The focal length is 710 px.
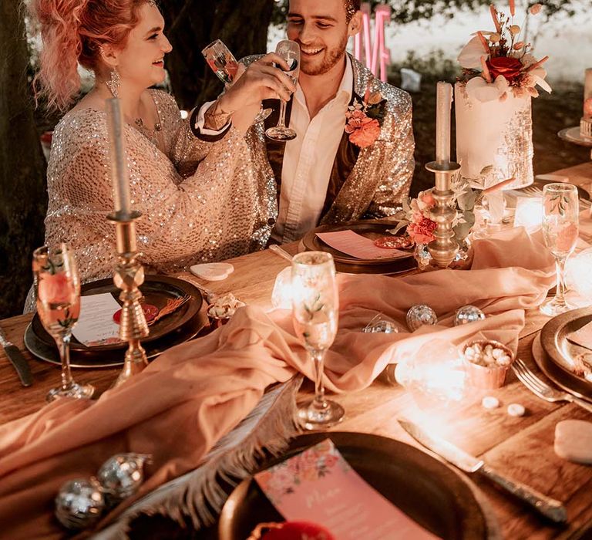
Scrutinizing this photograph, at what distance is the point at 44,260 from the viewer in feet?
3.66

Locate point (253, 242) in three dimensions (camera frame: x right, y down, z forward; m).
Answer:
(-0.16, -0.10, 2.56)

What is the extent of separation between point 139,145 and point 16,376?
3.17 feet

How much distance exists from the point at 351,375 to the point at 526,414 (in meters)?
0.29

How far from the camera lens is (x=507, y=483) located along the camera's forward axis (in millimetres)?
950

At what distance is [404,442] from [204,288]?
76cm

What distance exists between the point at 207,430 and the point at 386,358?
1.16 feet

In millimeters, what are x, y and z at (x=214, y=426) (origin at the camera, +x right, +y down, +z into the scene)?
(-122, 235, 1060)

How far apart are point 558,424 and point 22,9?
9.35 ft

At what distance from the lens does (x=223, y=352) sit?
1161mm

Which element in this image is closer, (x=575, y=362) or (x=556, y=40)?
(x=575, y=362)

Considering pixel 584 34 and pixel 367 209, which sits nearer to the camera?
pixel 367 209

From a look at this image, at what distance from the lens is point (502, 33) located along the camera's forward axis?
1.95 meters

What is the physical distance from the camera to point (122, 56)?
2.17 meters

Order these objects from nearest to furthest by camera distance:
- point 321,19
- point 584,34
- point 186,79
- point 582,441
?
point 582,441 < point 321,19 < point 186,79 < point 584,34

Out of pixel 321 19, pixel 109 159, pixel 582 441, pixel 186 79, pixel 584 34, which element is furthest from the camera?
pixel 584 34

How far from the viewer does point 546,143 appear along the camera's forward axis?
20.4 feet

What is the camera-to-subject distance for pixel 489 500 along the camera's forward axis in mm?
940

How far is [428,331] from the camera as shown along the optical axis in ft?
4.21

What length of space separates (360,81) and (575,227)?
140 cm

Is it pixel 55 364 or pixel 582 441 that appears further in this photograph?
pixel 55 364

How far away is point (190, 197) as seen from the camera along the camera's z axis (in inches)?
86.0

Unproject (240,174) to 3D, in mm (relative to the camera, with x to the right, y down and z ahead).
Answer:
(-190, -323, 2398)
